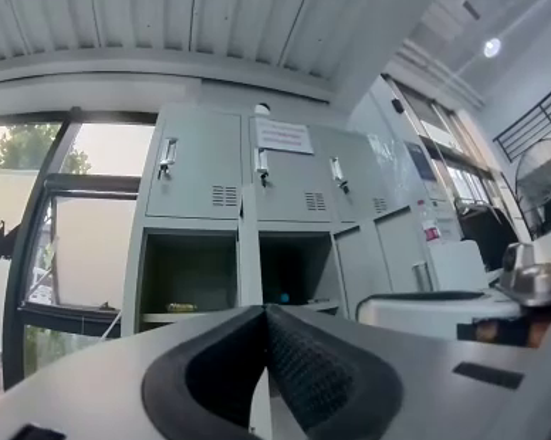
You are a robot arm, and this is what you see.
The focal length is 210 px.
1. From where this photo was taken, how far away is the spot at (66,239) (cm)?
103
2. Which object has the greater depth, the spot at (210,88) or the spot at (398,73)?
spot at (398,73)
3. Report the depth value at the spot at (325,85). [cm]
165
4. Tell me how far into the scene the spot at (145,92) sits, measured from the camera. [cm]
128
